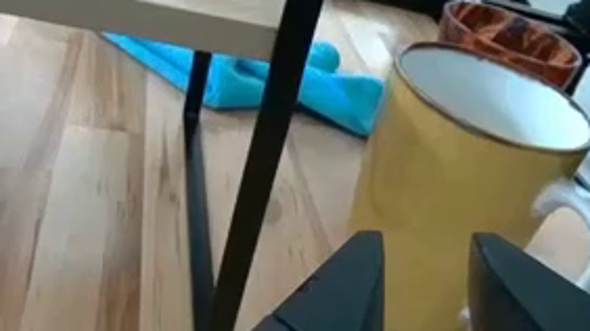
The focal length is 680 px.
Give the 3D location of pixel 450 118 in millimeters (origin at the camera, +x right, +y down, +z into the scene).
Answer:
(62, -19, 264)

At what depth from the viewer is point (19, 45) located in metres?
0.458

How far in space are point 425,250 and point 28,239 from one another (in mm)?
176

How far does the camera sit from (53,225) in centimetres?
32.8

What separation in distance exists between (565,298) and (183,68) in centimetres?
42.2

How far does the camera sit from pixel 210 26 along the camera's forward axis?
0.670 feet

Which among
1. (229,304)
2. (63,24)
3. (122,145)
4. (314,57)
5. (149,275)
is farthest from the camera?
(314,57)

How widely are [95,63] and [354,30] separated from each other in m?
0.282

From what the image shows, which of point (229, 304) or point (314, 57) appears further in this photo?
point (314, 57)

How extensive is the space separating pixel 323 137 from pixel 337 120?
0.022m

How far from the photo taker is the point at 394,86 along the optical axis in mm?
284

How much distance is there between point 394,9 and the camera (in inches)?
29.64

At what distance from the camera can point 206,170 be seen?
0.395m

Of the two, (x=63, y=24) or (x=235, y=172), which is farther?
(x=235, y=172)

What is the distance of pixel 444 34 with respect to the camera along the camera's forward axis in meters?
0.391

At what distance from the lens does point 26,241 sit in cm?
31.5

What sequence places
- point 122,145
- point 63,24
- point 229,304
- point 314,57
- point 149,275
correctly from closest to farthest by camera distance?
point 63,24, point 229,304, point 149,275, point 122,145, point 314,57

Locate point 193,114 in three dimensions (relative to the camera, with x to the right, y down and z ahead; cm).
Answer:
(-6.2, -3.2, 43.3)

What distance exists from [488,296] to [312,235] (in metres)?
0.282

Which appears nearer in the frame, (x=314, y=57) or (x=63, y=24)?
(x=63, y=24)

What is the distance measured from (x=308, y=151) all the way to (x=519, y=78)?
0.161 meters

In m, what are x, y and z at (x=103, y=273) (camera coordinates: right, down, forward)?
(-0.083, 0.047, 0.311)

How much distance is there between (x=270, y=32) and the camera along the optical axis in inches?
8.13
